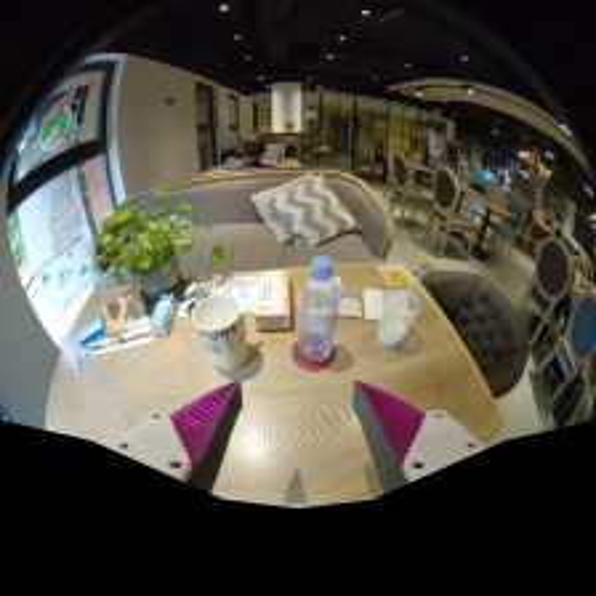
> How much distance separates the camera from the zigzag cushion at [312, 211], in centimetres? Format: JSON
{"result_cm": 123}
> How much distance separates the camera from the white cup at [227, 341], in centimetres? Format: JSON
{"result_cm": 37}
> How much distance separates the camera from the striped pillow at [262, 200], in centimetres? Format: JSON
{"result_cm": 133}
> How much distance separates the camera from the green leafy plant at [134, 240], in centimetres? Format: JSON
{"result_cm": 46}
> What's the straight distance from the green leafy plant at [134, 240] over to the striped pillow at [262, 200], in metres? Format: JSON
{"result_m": 0.99}
